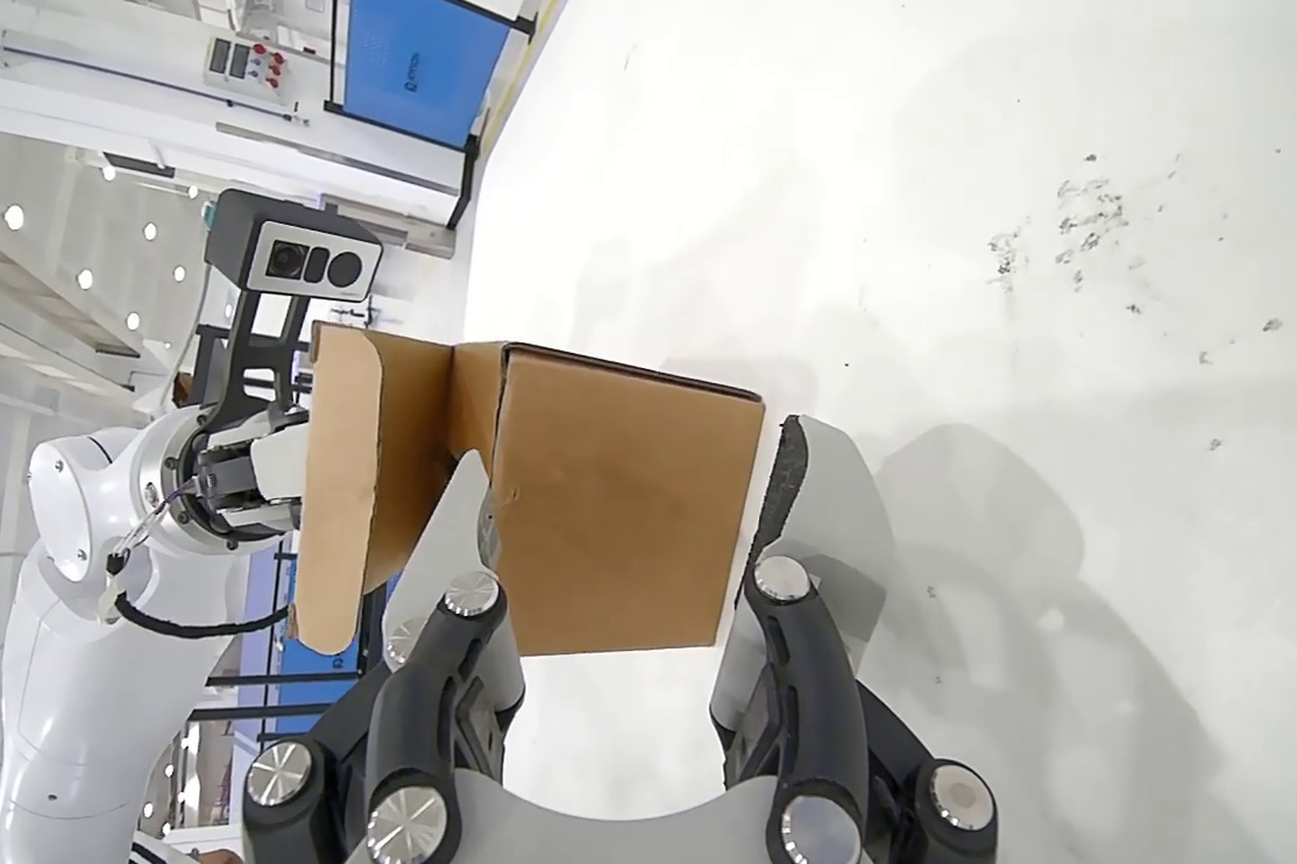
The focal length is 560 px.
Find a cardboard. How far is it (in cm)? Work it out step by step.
Position in the image: (616, 471)
Edge pixels: (306, 486), (737, 532)
Size in the image = sqrt((737 - 306)^2 + (532 - 486)^2) = 433 px
Physical size: about 11.1 cm
Distance = focal length * physical size / size in the image = 560 * 11.1 / 433 = 14.4 cm
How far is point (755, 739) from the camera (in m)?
0.076
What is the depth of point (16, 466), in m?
3.783
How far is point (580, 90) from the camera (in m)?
0.354
